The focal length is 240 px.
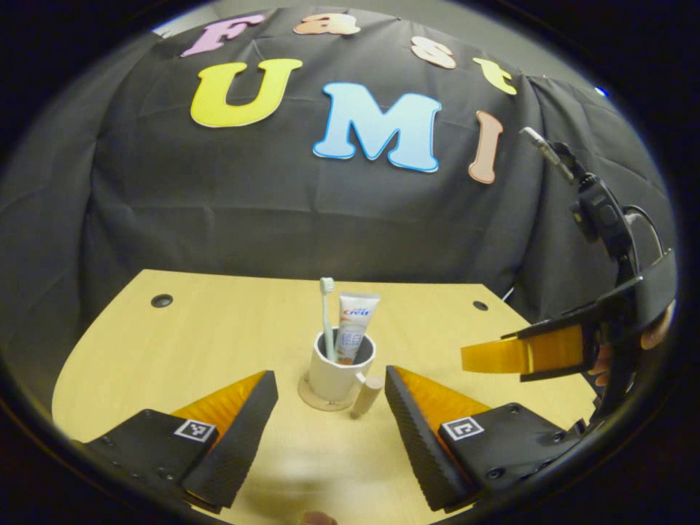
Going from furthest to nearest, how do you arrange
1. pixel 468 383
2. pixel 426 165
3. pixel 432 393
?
pixel 426 165 → pixel 468 383 → pixel 432 393

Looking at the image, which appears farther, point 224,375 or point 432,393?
point 224,375

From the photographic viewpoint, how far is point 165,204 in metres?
0.594

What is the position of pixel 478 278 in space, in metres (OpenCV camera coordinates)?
(0.626, 0.084, 1.006)

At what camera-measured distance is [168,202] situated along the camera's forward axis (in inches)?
23.42

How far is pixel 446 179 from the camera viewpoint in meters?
0.776

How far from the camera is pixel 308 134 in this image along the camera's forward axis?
0.631m

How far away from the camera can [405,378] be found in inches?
4.95

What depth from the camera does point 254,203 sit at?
0.688 m

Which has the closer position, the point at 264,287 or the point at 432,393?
the point at 432,393

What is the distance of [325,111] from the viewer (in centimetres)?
60.7

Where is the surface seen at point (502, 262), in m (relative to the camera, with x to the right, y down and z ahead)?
(0.768, -0.005, 0.996)

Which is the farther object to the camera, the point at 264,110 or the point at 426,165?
the point at 426,165

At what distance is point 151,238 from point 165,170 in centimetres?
28.4

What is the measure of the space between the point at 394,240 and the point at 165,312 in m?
0.776

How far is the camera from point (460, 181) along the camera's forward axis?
2.580ft

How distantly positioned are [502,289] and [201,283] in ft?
4.481

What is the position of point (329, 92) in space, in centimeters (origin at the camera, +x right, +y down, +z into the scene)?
(-5.2, -63.6, 57.2)

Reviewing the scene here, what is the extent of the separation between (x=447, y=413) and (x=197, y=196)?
0.836 m

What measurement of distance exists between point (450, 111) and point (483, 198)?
428 mm

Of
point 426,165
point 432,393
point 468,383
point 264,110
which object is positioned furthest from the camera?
point 426,165

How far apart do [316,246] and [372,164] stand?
375 millimetres

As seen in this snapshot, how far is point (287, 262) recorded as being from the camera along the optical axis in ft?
2.643
